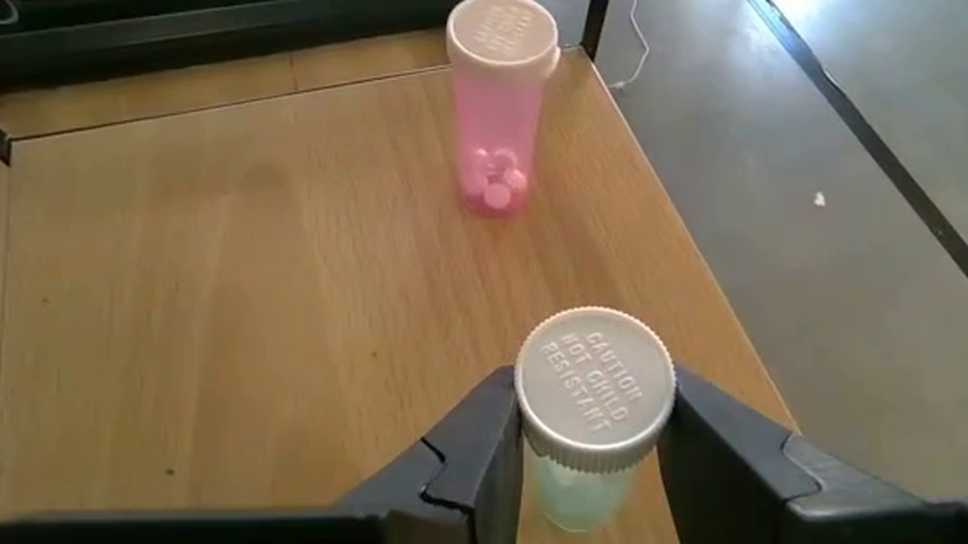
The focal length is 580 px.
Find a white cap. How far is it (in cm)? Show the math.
Pixel: (596, 380)
Edges: (594, 307), (594, 472)
Span in the image = 472 - 307 = 165 px
True span ≈ 2.7 cm
Distance from the camera = focal length · true span / span in the image = 580 · 2.7 / 165 = 9.5 cm
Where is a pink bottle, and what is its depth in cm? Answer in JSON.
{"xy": [502, 29], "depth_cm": 13.3}
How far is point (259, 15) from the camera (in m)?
0.406
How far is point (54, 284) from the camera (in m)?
0.158
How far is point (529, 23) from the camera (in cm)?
13.5
